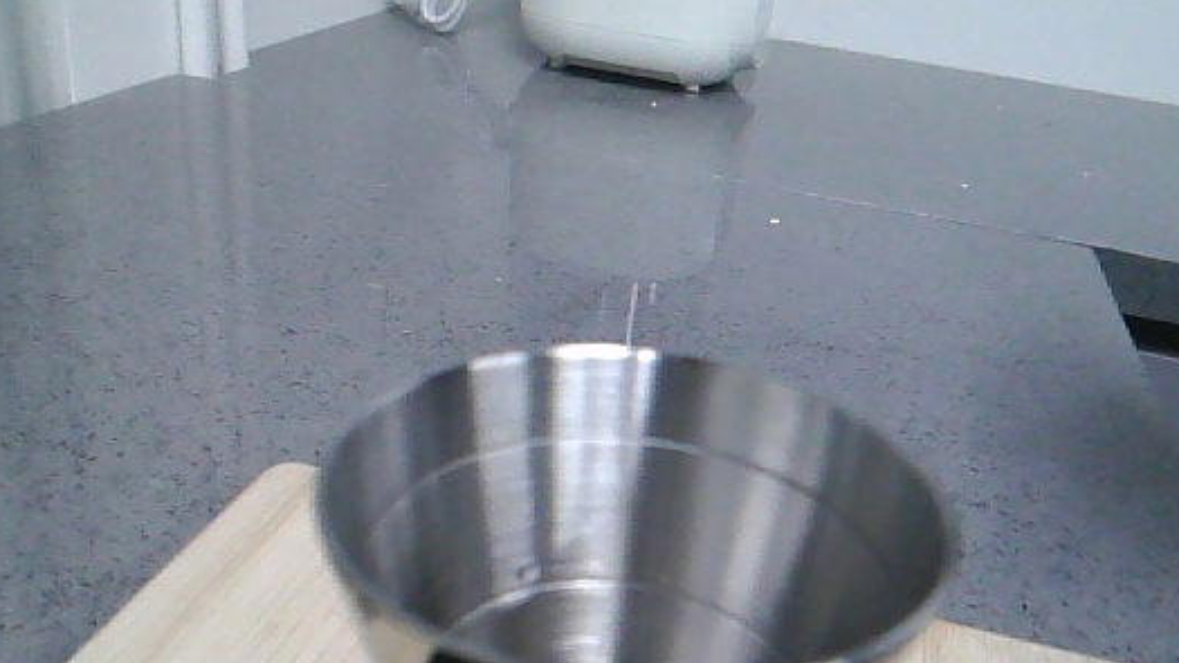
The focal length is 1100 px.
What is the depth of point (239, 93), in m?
0.760
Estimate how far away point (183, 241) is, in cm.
52.4
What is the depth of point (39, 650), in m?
0.280
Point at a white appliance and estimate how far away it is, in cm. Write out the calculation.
Location: (674, 12)
Endpoints: (524, 16), (769, 16)
Size in pixels = 769 − 524 = 245 px
Physical size ≈ 21.0 cm
Distance from the camera = focal length × physical size / size in pixels = 1100 × 21.0 / 245 = 94.3 cm
